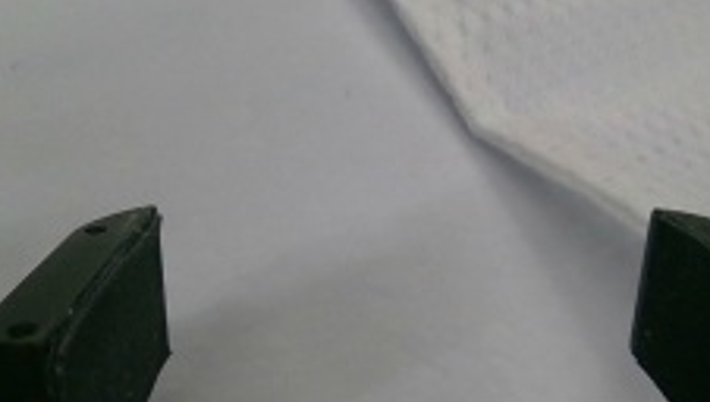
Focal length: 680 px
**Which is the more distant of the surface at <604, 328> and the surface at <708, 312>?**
the surface at <604, 328>

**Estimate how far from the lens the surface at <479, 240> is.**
roughly 15.4 cm

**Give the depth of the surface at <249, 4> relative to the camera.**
roughly 16.9 cm

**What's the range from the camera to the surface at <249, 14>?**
roughly 16.8 cm

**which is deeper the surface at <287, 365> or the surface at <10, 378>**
the surface at <287, 365>

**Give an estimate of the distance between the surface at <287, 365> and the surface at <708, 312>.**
roughly 7.5 cm

